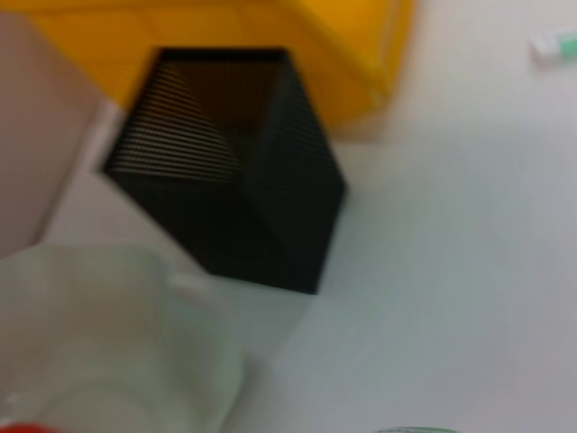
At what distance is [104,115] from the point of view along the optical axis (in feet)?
1.411

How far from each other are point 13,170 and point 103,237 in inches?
2.83

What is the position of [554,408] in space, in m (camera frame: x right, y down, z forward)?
(0.118, 0.082, 0.239)

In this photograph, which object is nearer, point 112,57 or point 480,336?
point 480,336

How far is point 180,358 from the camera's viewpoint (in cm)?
29.0

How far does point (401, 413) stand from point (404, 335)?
0.037 meters

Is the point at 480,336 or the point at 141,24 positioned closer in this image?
the point at 480,336

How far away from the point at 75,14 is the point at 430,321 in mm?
256

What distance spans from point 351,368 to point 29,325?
0.186 m

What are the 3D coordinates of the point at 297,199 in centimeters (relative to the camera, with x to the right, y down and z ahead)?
(0.7, -0.9, 25.8)

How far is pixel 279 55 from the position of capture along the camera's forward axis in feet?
0.779

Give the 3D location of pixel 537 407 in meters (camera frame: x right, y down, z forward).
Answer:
(0.111, 0.082, 0.241)

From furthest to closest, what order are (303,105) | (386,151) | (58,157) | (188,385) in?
1. (58,157)
2. (386,151)
3. (188,385)
4. (303,105)

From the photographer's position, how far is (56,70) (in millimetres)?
391

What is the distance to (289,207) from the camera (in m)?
0.251

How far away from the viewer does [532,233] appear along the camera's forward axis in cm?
27.8

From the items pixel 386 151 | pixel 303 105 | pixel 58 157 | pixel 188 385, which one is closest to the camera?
pixel 303 105

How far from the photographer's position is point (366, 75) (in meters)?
0.284

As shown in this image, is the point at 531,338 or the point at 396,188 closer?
the point at 531,338

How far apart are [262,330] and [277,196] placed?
0.095 meters

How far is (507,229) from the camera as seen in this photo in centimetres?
28.3

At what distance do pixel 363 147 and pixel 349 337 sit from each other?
119 millimetres

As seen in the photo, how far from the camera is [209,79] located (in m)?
0.269
